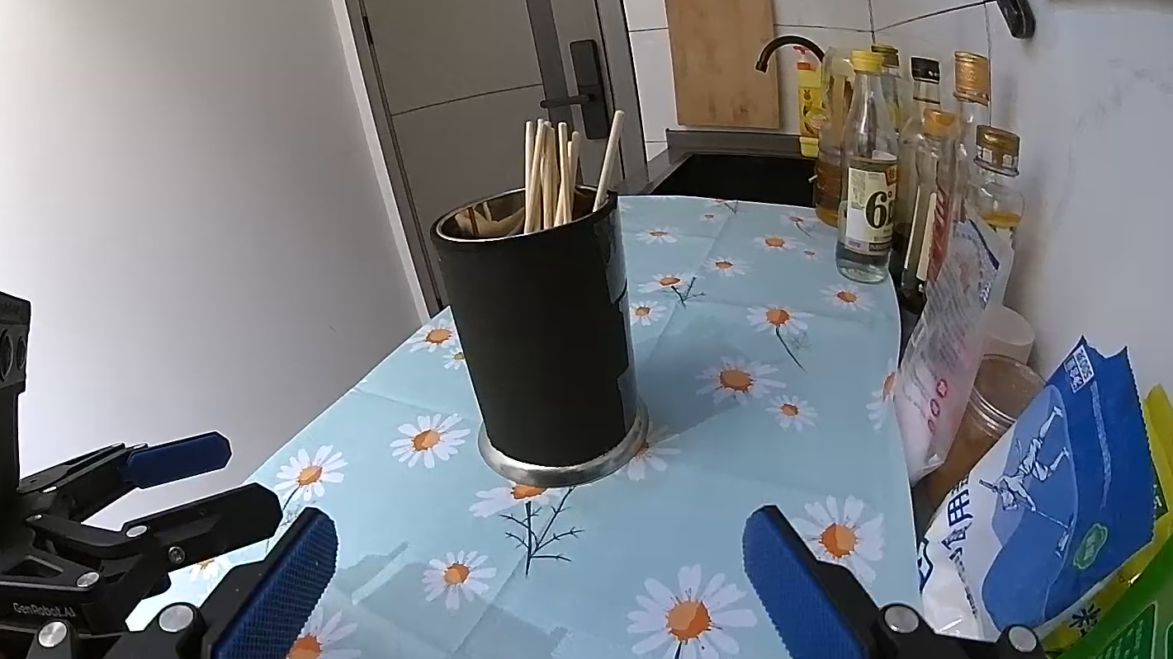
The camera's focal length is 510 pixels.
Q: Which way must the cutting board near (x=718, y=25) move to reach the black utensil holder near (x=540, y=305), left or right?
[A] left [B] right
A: A
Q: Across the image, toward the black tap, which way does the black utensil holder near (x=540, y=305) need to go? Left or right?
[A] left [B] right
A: B
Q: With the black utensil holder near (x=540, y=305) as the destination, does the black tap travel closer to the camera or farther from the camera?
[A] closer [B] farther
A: A
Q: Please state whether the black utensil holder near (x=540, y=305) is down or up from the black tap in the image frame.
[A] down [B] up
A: A
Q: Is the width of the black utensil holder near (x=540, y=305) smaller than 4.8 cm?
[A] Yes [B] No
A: B
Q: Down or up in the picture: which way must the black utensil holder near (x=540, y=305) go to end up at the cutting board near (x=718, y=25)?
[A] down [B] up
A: B
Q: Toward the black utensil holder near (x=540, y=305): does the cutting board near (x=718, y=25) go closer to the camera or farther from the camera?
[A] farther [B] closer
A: B
